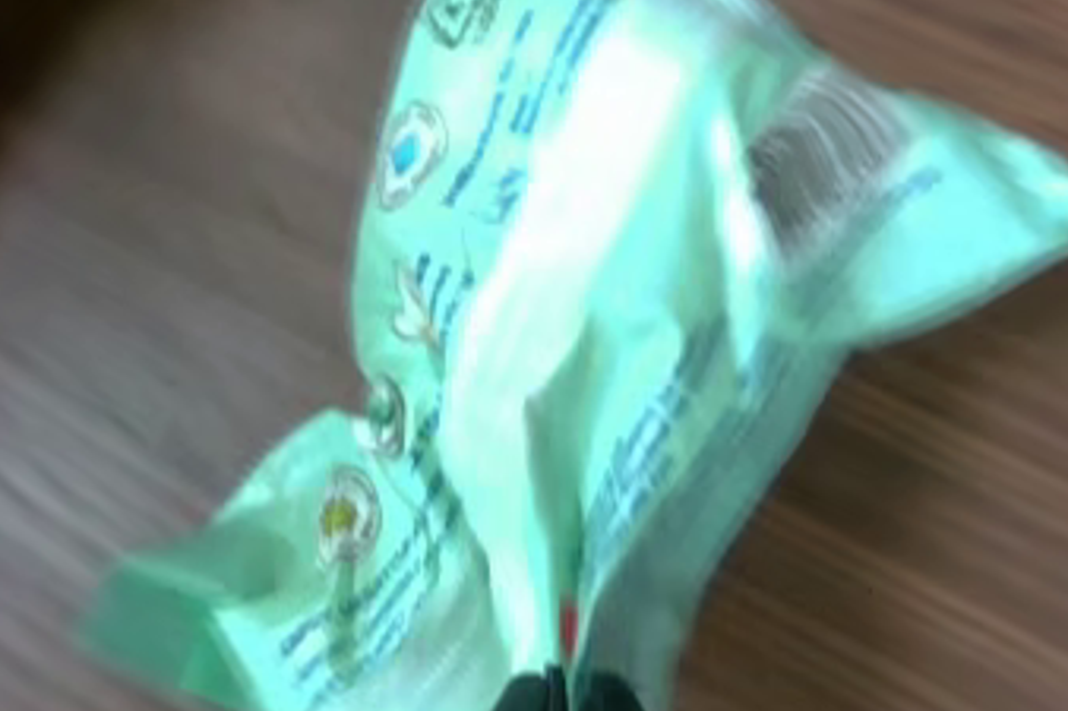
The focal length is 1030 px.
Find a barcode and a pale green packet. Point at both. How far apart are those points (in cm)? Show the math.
Barcode: pixel (826, 146), depth ~ 11.5 cm
Pale green packet: pixel (674, 216), depth ~ 10.9 cm
Difference across the image ~ 2.0 cm
Depth difference = 11.5 - 10.9 = 0.6 cm
Distance = sqrt(difference across the image**2 + depth difference**2) = sqrt(2.0**2 + 0.6**2) = 2.1 cm
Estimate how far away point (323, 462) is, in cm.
14.8
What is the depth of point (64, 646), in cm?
18.2
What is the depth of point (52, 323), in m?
0.17
